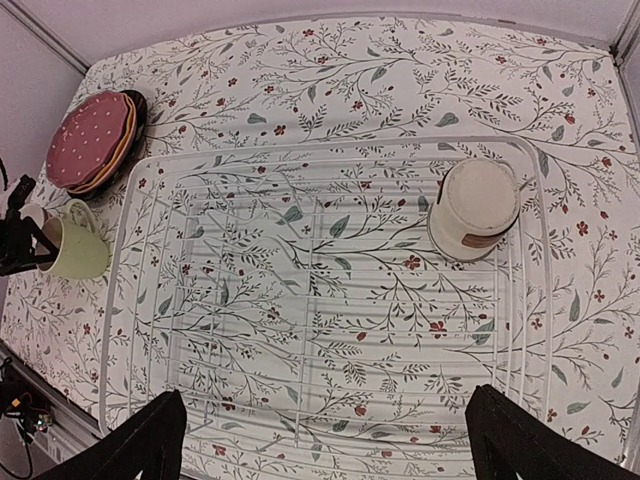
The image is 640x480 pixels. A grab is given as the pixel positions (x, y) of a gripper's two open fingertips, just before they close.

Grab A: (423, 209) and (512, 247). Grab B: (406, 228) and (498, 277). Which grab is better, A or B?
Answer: A

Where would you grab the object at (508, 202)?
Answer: [[430, 184], [518, 235]]

